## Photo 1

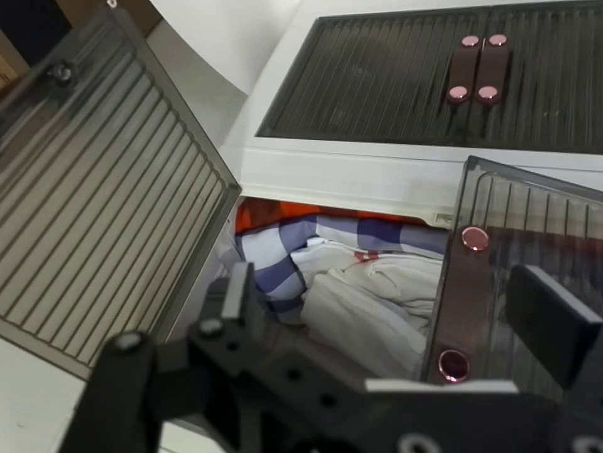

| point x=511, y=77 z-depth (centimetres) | 41 |
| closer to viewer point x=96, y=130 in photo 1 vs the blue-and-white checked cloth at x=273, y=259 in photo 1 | point x=96, y=130 in photo 1 |
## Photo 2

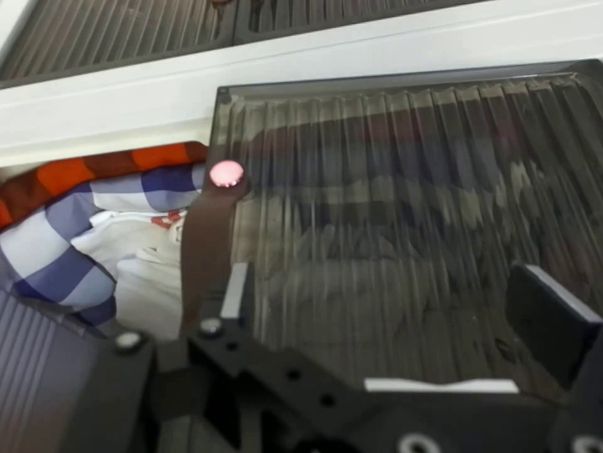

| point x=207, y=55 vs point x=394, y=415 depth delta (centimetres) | 22 |
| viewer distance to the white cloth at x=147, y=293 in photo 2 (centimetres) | 39 |
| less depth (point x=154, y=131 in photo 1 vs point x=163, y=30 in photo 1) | point x=154, y=131 in photo 1 |
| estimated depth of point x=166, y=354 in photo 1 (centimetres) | 11 |
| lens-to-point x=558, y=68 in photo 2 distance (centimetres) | 23 |
